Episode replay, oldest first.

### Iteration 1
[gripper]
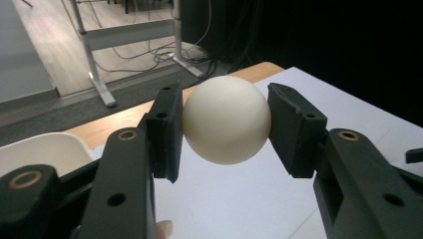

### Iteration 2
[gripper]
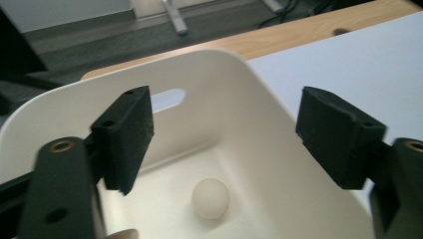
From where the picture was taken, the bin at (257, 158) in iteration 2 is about 0.223 meters away.
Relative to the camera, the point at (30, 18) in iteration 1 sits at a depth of 2.942 meters.
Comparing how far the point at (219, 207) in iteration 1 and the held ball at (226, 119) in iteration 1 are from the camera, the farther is the point at (219, 207) in iteration 1.
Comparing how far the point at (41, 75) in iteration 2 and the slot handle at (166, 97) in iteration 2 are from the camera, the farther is the point at (41, 75) in iteration 2.
